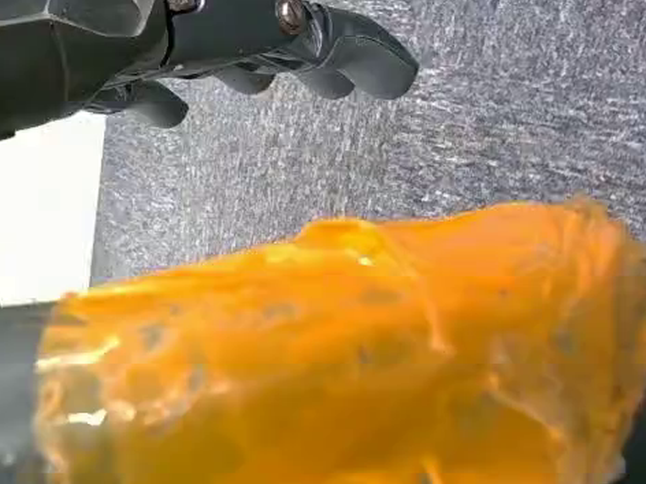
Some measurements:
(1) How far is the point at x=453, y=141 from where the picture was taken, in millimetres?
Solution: 572
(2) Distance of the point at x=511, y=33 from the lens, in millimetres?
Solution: 522
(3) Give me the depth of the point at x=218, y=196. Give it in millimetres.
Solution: 814
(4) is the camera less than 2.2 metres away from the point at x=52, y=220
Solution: Yes
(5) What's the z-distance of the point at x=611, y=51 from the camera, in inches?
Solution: 18.8
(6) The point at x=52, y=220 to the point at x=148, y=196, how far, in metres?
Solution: 0.199
